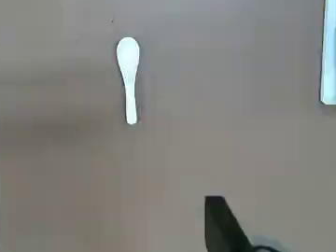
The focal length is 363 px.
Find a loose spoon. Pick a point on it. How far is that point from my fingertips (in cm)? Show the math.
Where the fingertips would meet: at (101, 199), depth ~ 15.6 cm
Loose spoon: at (129, 80), depth ~ 59.4 cm
Forward = object depth - fingertip depth = 59.4 - 15.6 = 43.8 cm
Right of the fingertips ~ 2.1 cm
Down from the fingertips ~ -4.3 cm
Distance = sqrt(forward**2 + right**2 + down**2) = sqrt(43.8**2 + 2.1**2 + (-4.3)**2) = 44.1 cm
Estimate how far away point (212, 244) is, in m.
0.127
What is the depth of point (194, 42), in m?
0.594
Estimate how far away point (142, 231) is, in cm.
64.9
